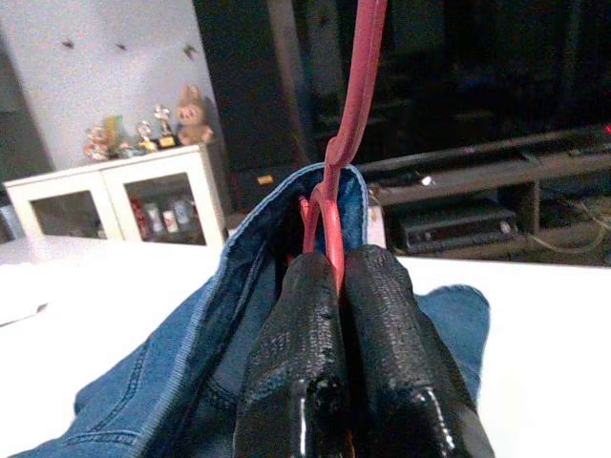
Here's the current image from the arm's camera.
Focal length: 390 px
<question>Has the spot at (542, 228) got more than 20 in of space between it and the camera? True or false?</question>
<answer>True.</answer>
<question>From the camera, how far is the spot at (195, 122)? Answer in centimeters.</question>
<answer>About 138.7 cm.</answer>
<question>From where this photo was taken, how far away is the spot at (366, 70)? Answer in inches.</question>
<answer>About 2.7 in.</answer>
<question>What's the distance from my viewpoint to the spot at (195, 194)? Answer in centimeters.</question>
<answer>About 124.7 cm.</answer>
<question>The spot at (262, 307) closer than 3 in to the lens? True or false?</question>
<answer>False.</answer>
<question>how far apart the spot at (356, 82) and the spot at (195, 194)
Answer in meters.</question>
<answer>About 1.234 m.</answer>
